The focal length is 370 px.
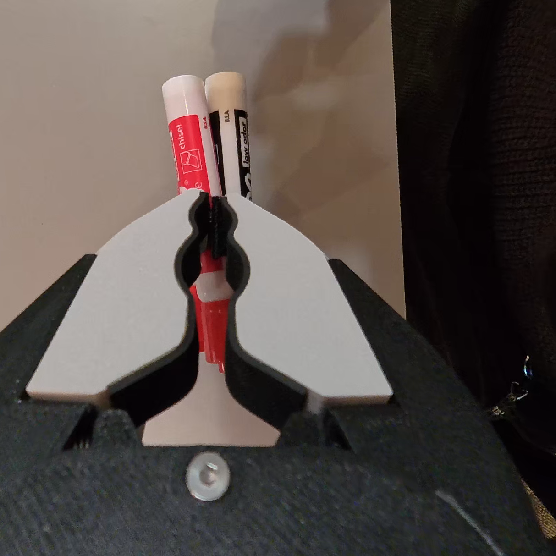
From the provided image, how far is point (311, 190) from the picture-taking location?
8.72 inches

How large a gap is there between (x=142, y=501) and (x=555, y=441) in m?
0.392

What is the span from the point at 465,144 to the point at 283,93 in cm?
13.9

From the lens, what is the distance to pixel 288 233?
106 mm

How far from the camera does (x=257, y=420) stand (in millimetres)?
241

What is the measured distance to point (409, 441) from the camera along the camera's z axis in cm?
6.7

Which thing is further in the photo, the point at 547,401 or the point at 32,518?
the point at 547,401

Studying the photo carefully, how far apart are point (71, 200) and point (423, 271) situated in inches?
10.11

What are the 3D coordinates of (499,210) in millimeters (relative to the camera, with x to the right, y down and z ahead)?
(129, -45, 246)

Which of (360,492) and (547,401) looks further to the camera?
(547,401)

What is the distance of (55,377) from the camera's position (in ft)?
0.210

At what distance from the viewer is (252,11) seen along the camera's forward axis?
196 mm

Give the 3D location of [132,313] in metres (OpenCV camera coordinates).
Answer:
(-0.032, 0.007, 0.077)

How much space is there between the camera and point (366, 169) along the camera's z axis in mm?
225

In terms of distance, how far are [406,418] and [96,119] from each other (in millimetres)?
211

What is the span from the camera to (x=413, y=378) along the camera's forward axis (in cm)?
7.6

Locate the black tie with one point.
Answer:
[215, 230]
